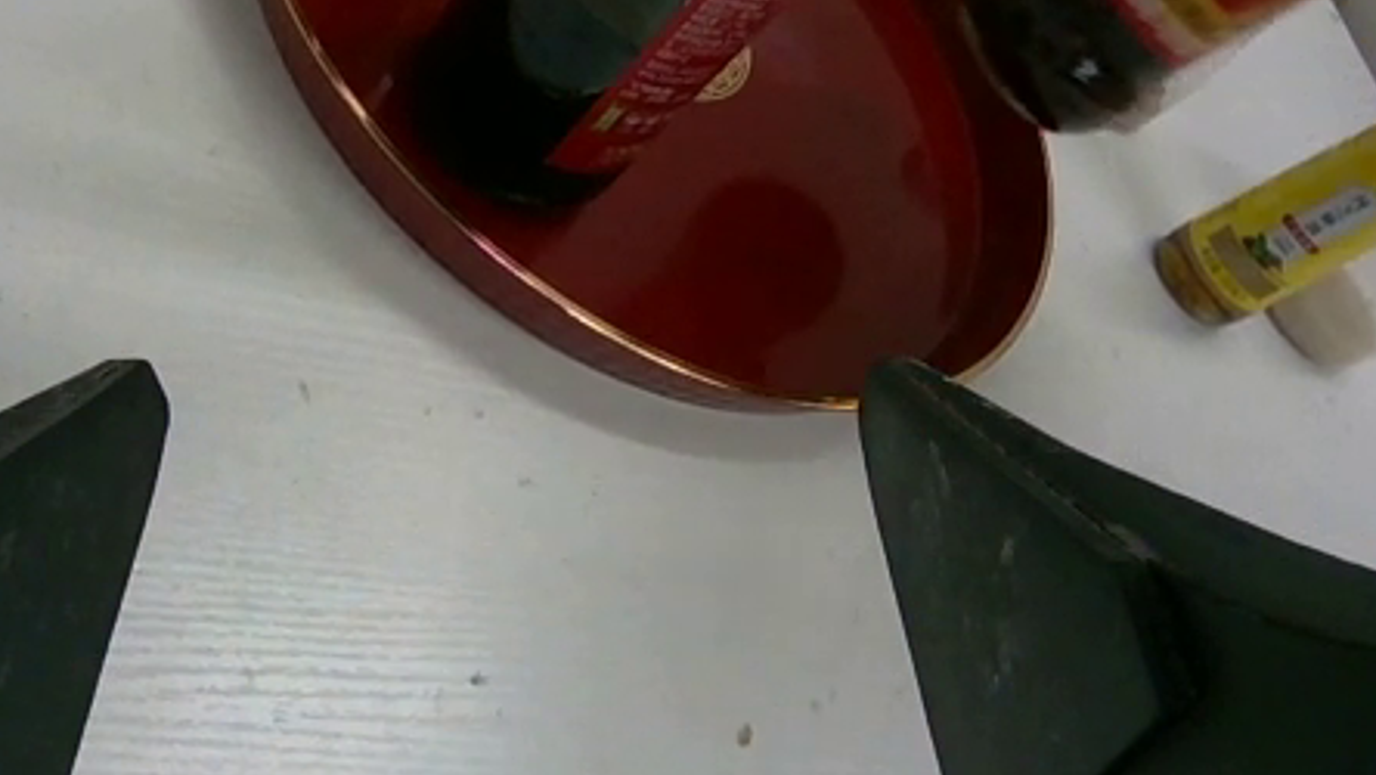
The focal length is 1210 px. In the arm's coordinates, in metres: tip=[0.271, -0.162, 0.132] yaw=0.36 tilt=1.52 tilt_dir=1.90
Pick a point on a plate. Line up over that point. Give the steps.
Plate: at (832, 218)
Spot straight below the gripper: (203, 657)
Offset right in the image ≈ 0.175 m
Offset up in the image ≈ 0.167 m
Image right, in the arm's axes = (cos(yaw), sin(yaw)) = (cos(0.36), sin(0.36)) = (0.936, 0.352)
Image up, in the arm's axes = (-sin(yaw), cos(yaw)) = (-0.352, 0.936)
Move = offset right × image right + offset up × image up = 0.175 × (0.936, 0.352) + 0.167 × (-0.352, 0.936) = (0.105, 0.218) m
New position = tip + move = (0.271, -0.162) + (0.105, 0.218) = (0.376, 0.056) m
Distance to move = √(0.105² + 0.218²) = 0.242 m
Already lined up (within 0.02 m)? 0.242 ≥ 0.02, so no
